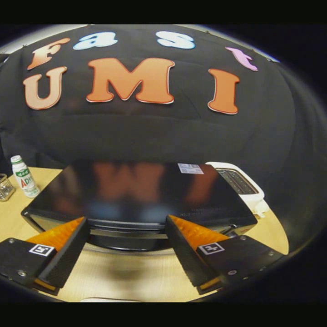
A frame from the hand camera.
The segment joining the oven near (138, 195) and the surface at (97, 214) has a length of 74 millimeters.
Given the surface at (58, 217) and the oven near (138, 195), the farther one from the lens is the oven near (138, 195).
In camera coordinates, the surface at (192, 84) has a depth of 610 millimeters.
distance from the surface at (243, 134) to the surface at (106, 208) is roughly 825 millimeters
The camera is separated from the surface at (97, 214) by 175 millimeters.
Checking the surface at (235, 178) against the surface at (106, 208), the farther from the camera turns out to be the surface at (235, 178).
